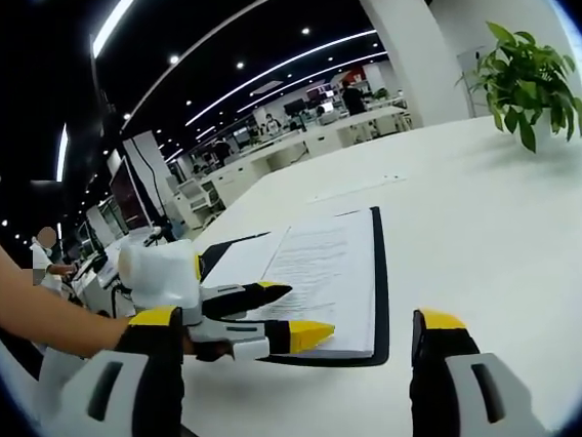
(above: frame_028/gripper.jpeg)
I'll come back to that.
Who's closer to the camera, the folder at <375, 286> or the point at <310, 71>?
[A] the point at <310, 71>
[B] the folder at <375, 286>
[B]
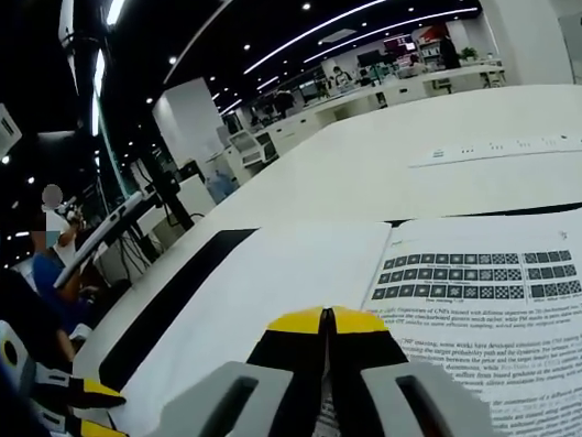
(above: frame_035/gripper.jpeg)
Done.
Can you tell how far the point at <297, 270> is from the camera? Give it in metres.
0.2 meters.
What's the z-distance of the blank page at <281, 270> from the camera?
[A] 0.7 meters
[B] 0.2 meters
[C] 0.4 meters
[B]
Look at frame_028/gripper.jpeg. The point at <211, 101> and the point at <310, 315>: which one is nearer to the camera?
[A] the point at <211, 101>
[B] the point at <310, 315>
[B]
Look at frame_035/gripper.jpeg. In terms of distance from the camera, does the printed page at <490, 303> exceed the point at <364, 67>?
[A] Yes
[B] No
[B]
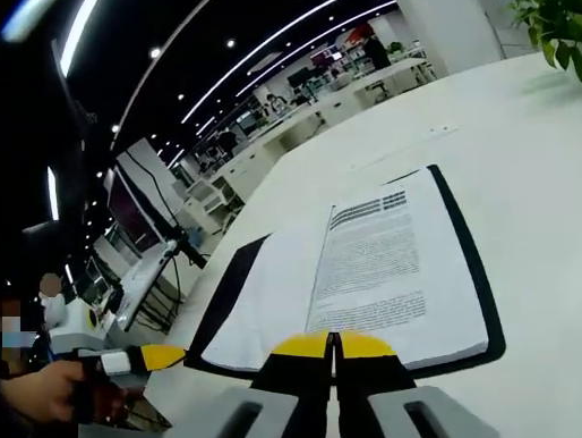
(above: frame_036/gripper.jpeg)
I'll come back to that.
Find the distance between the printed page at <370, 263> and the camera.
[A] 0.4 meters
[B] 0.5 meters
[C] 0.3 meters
[C]
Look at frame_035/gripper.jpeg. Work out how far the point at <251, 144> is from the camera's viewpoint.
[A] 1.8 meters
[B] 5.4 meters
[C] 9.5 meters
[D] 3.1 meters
[D]
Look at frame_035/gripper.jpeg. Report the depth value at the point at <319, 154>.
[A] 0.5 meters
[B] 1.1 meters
[A]
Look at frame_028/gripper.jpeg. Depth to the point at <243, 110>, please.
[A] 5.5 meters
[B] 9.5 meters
[A]
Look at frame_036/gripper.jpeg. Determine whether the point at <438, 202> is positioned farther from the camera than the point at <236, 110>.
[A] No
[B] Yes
[A]
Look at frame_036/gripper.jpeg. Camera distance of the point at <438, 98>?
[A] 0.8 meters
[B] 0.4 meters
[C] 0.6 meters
[C]
